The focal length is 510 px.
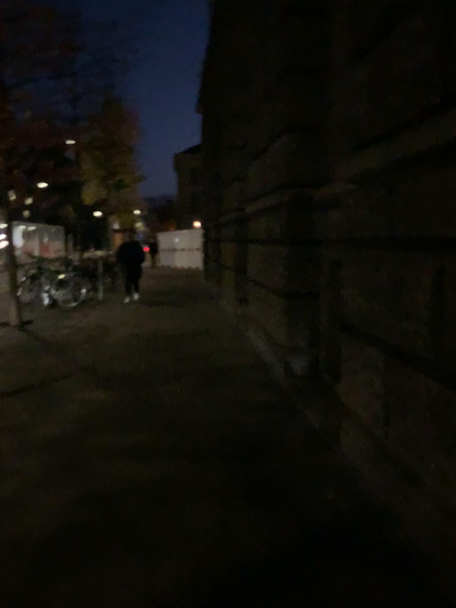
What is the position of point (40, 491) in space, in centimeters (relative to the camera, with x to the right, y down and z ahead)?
(-101, 105, 275)

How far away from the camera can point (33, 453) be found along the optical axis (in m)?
3.27

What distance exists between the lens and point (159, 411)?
402cm

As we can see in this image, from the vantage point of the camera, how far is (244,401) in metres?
4.22

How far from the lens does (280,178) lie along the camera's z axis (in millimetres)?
4832

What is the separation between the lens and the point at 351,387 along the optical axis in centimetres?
300

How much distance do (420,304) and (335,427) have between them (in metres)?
1.50

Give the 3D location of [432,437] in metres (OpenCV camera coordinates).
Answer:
(0.82, 0.56, 2.03)

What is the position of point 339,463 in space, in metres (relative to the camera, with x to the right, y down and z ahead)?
(0.66, 0.97, 2.99)

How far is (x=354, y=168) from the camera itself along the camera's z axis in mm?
2764

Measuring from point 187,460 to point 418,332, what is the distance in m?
1.64

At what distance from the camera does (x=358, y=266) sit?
9.25 feet

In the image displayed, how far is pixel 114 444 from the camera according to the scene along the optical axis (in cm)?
338

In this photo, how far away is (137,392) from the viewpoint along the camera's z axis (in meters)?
4.56
